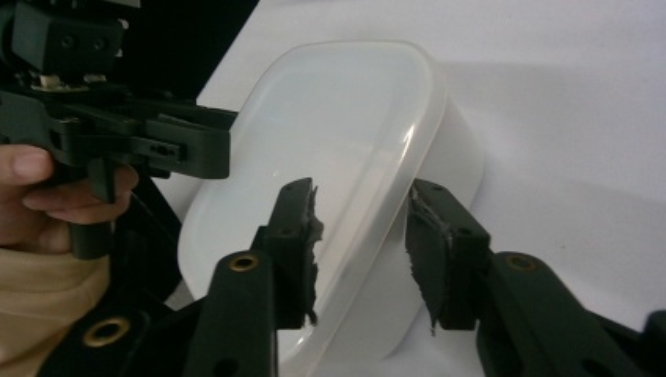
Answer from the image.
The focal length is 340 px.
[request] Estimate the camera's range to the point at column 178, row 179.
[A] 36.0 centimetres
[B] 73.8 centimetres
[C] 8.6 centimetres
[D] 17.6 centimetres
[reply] A
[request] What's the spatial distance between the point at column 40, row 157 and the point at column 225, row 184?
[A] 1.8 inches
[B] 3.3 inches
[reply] B
